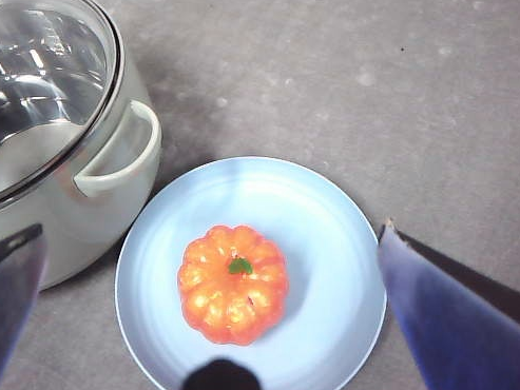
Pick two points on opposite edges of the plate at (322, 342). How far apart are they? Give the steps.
Real size ≈ 16.3 cm
Edge pixels: (250, 157), (250, 369)
Size in the image = 369 - 157 = 212 px
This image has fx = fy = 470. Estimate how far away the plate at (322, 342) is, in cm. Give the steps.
Distance = focal length * real size / size in the image = 470 * 16.3 / 212 = 36.1 cm
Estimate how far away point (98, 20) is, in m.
0.370
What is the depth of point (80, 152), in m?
0.298
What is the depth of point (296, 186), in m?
0.399
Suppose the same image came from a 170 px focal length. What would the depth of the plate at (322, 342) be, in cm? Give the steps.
Distance = focal length * real size / size in the image = 170 * 16.3 / 212 = 13.1 cm
